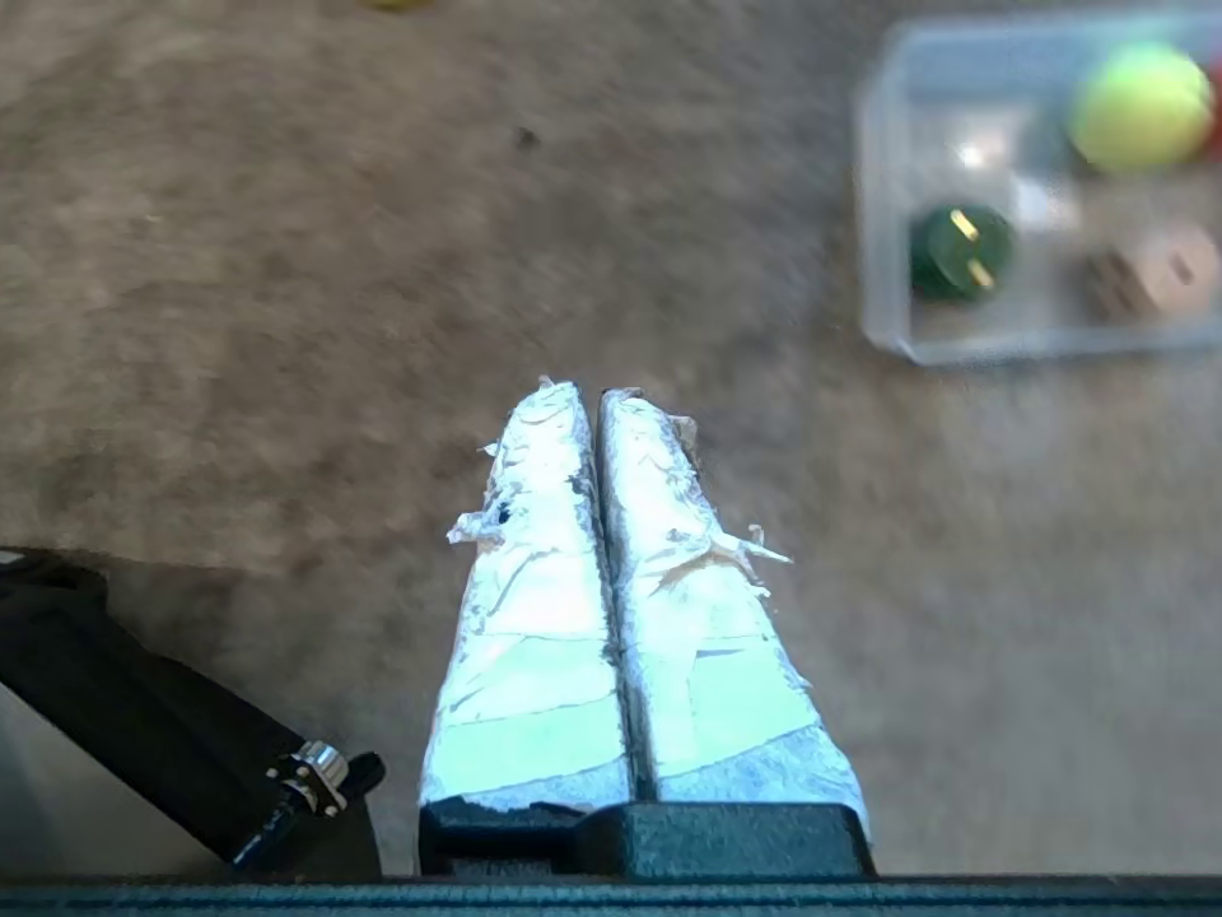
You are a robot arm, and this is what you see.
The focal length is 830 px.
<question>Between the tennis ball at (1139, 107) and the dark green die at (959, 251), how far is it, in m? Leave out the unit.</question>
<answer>0.129</answer>
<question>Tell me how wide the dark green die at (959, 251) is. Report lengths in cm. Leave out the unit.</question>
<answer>5.8</answer>
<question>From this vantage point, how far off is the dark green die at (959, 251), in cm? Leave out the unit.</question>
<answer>47.6</answer>
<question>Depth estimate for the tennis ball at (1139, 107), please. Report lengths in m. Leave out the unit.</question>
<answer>0.467</answer>
